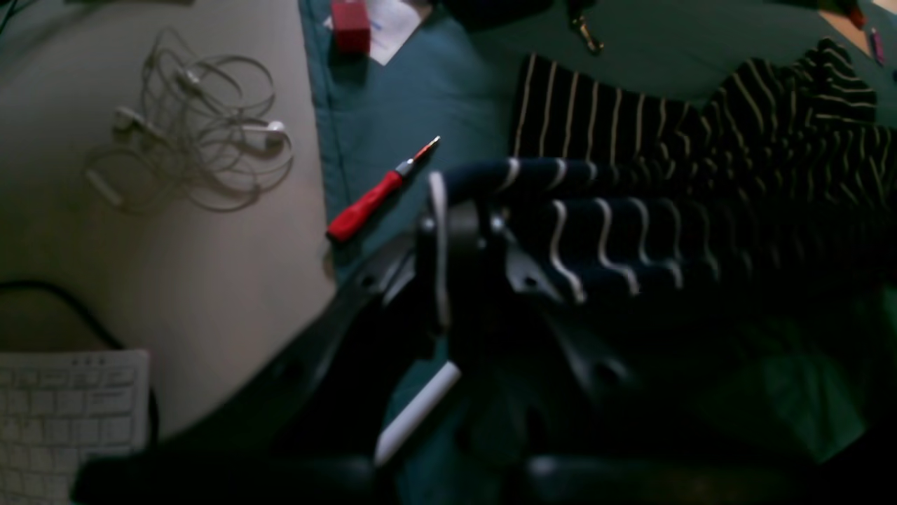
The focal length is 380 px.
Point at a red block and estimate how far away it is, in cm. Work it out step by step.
Position in the image: (351, 24)
Opposite edges: (332, 28), (370, 28)
Size in pixels = 370 − 332 = 38 px
True size ≈ 3.4 cm
Distance from the camera = focal length × true size ÷ size in pixels = 380 × 3.4 ÷ 38 = 34.0 cm
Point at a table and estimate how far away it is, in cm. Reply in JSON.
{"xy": [392, 105], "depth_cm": 36.3}
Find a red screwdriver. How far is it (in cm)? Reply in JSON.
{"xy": [378, 192], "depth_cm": 32.6}
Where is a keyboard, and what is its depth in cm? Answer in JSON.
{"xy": [71, 414], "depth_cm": 24.1}
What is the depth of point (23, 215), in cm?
27.2
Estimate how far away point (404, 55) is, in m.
0.380
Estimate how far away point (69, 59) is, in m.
0.306
